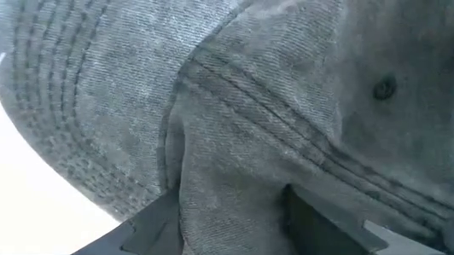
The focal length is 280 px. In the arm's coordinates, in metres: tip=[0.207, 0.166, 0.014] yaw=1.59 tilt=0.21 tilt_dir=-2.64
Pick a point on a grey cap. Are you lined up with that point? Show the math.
Grey cap: at (231, 98)
Spot straight below the gripper: (242, 201)
Error right in the image ≈ -0.004 m
Error up in the image ≈ 0.039 m
Image right, in the arm's axes = (cos(yaw), sin(yaw)) = (cos(1.59), sin(1.59)) = (-0.019, 1.000)
Image up, in the arm's axes = (-sin(yaw), cos(yaw)) = (-1.000, -0.019)
Move = error right × image right + error up × image up = -0.004 × (-0.019, 1.000) + 0.039 × (-1.000, -0.019) = (-0.039, -0.005) m
New position = tip + move = (0.207, 0.166) + (-0.039, -0.005) = (0.168, 0.161) m
Length of the move = √((-0.039)² + (-0.005)²) = 0.039 m
Lined up (within 0.02 m)? 0.039 ≥ 0.02, so no
